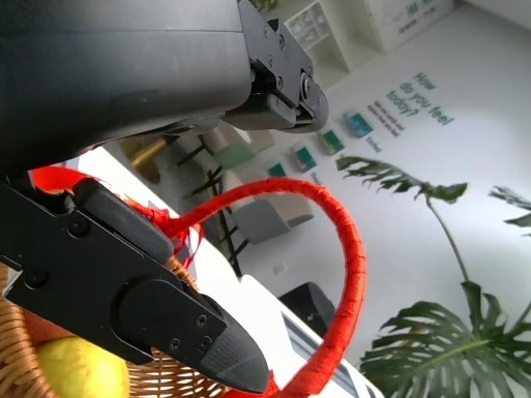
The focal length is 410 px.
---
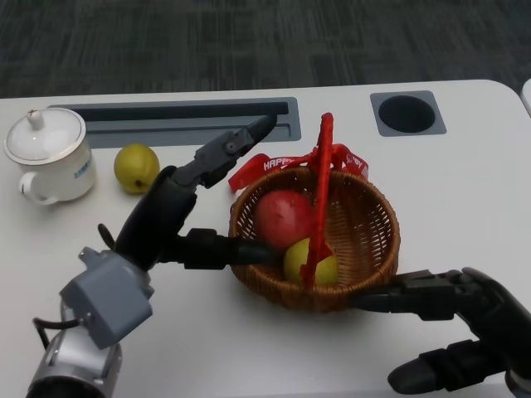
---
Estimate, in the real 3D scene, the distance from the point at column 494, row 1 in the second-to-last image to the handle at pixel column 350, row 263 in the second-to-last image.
Approximately 13.2 feet
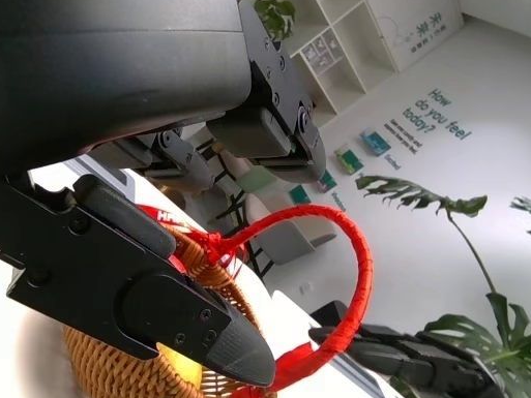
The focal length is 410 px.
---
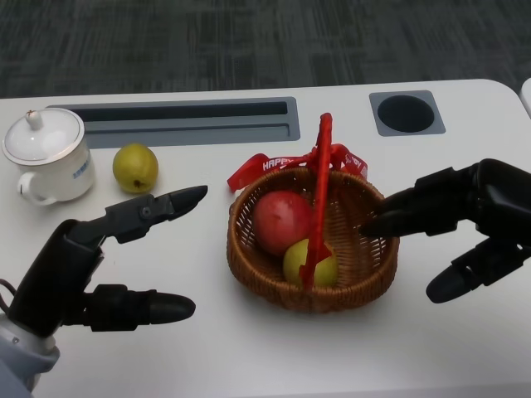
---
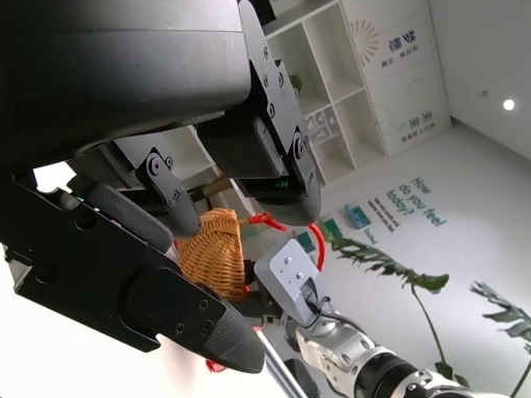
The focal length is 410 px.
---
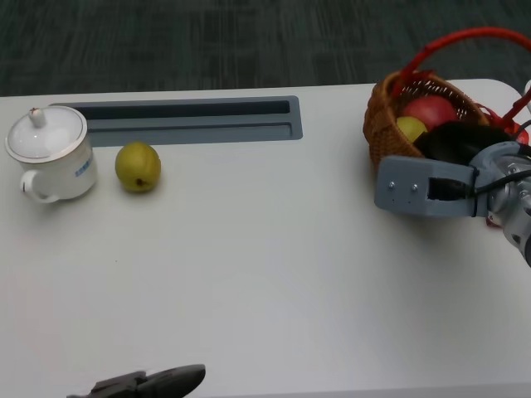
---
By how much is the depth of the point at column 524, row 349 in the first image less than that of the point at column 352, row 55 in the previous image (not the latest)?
8.1 feet
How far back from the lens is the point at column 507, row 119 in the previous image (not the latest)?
Approximately 11.4 feet
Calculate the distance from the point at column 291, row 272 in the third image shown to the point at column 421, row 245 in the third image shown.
Approximately 3.5 feet
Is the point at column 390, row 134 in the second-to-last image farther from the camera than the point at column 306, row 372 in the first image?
Yes
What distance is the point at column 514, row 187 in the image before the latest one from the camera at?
Approximately 11.1 feet
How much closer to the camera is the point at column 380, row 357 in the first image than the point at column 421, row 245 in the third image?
4.9 feet
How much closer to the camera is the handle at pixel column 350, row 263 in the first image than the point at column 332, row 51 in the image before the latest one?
12.5 feet
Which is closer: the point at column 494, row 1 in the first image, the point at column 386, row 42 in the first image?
The point at column 494, row 1 in the first image
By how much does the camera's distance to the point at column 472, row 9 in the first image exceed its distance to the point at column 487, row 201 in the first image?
Approximately 3.3 feet
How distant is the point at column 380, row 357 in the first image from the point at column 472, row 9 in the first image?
Approximately 11.5 feet
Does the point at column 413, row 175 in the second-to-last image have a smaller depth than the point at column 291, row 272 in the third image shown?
No
